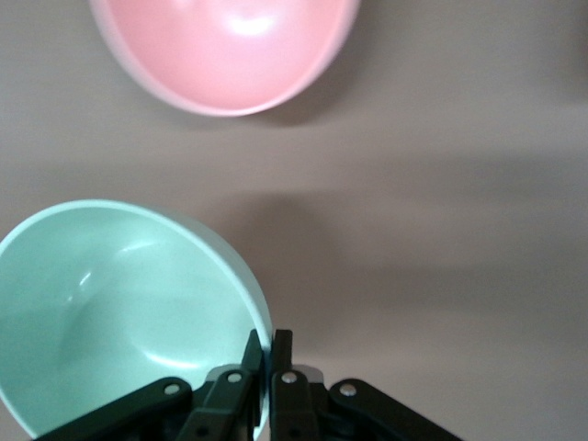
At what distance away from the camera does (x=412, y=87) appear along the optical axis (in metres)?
0.227

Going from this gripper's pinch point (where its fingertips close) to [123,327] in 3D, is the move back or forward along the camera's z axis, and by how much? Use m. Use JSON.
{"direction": "forward", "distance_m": 0.028}

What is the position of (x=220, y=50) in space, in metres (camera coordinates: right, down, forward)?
(-0.047, -0.108, 0.223)

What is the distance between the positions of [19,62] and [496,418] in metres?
0.460

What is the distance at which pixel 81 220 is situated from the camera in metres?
0.155

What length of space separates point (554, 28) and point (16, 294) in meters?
0.318

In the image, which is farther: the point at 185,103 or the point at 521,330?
the point at 521,330

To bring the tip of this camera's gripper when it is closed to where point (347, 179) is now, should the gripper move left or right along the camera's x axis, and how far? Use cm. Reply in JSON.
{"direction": "right", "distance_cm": 4.7}

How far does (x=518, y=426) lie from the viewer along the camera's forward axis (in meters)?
0.290

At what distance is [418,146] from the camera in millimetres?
236

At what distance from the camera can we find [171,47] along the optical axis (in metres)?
0.212

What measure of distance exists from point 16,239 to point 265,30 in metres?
0.175

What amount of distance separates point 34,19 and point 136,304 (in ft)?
0.703

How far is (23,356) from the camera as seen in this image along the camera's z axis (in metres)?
0.165

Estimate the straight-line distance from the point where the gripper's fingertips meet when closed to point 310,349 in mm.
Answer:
139

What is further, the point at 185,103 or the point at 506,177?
the point at 506,177

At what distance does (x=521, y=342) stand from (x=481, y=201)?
117 millimetres

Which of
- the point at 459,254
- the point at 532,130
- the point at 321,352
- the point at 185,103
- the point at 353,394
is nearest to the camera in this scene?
the point at 353,394

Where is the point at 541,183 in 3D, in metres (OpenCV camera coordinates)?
(0.162, -0.026, 0.232)

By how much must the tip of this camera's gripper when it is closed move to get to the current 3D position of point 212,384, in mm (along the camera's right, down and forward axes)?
(-18, -4, -43)

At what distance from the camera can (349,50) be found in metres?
0.225

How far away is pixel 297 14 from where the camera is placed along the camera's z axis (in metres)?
0.209

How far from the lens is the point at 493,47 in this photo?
21.4 centimetres

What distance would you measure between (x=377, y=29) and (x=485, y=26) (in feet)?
0.210

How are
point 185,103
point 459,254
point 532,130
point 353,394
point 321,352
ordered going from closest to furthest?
point 353,394 → point 185,103 → point 532,130 → point 459,254 → point 321,352

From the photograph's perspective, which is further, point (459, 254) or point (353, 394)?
point (459, 254)

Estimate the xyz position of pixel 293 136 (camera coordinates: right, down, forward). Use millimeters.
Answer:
(-2, -59, 245)
